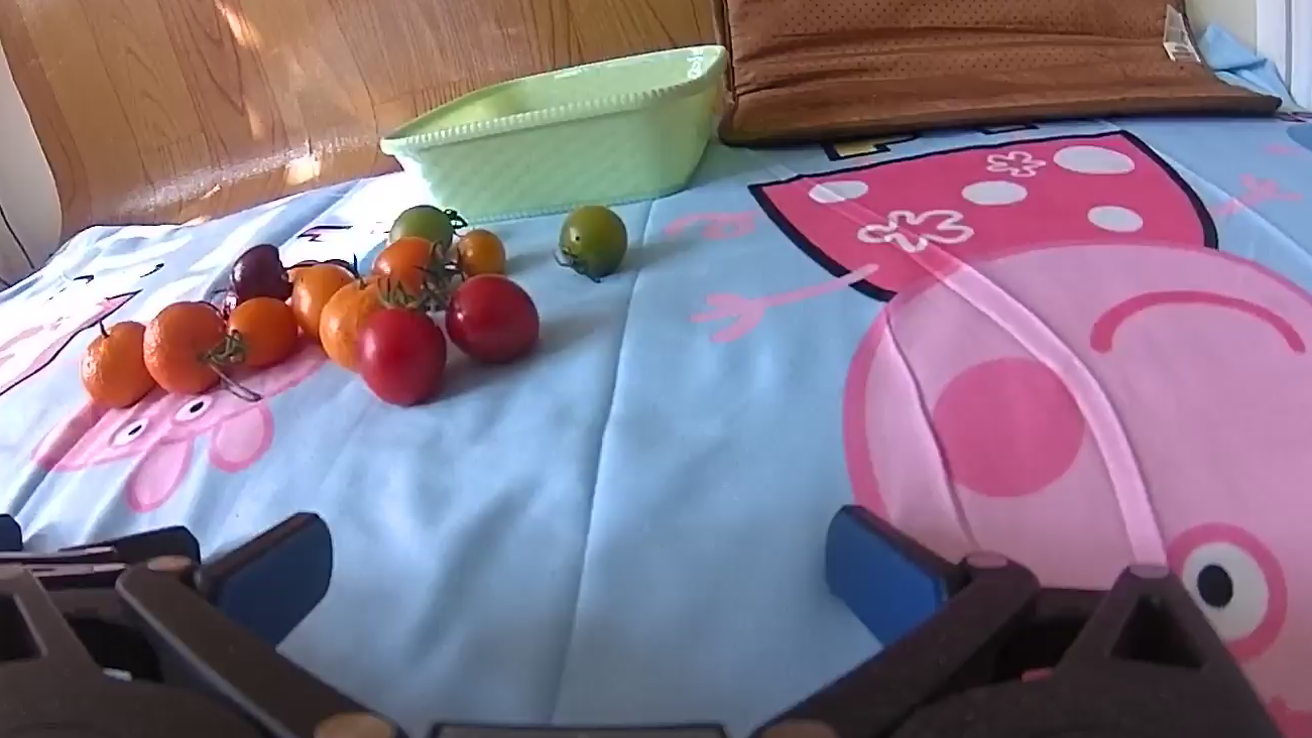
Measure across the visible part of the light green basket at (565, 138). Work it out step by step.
Physical size ≈ 16.1 cm
Opposite edges: (406, 171), (720, 112)
Size in pixels = √((720 - 406)² + (171 - 112)²) = 319 px
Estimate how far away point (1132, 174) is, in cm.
25.8
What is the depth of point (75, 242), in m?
0.625
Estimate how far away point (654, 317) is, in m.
0.250
